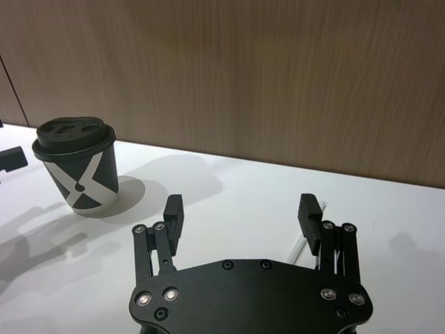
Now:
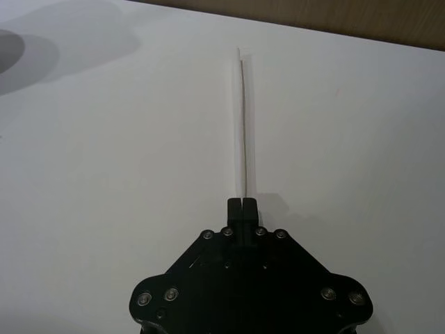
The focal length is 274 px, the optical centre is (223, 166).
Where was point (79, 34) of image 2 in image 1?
[179, 179]
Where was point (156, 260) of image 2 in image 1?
out of view
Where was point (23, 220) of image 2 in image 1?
hidden
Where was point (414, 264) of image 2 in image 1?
out of view
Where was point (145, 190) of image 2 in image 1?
hidden
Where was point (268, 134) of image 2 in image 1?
hidden
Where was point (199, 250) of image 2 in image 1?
on the gripper
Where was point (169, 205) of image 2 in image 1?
hidden
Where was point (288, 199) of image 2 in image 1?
hidden
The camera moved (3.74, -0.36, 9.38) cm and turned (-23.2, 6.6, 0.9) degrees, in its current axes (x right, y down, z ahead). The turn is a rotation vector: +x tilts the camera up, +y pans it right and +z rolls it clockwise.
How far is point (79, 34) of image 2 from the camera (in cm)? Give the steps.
Same point in image 1: (179, 179)
Lens distortion: small
Corrected for the turn = (179, 179) rotated by (23.2, -6.6, -0.9) degrees = (141, 63)
Disparity in x = 141 - 79 = 62 px
Pixels from centre = 141 - 223 = -82 px
Depth = (focal length · move right - pixels from centre · move ahead) / disparity = (274 · 3.74 - (-82) · 9.38) / 62 = (1024.76 - (-769.16)) / 62 = 1793.92 / 62 = 28.9 cm
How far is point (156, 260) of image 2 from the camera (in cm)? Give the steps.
Same point in image 1: out of view, so can't triangulate
Depth ≈ 16.4 cm
